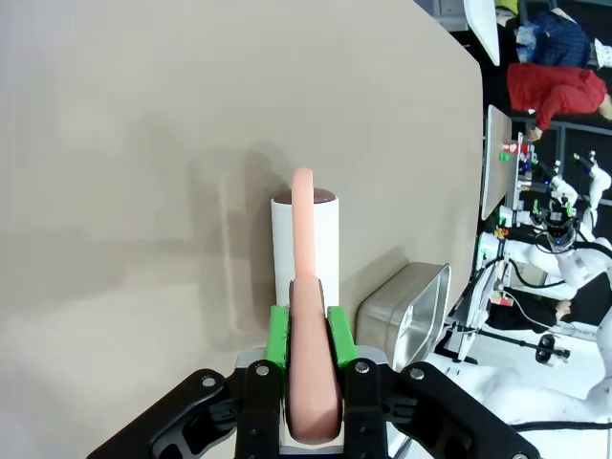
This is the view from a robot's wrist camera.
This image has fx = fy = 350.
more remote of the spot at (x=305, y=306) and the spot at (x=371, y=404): The spot at (x=305, y=306)
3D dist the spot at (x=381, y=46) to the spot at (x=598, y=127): 409 cm
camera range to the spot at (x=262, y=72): 21 cm
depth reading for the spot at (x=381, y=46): 32 cm
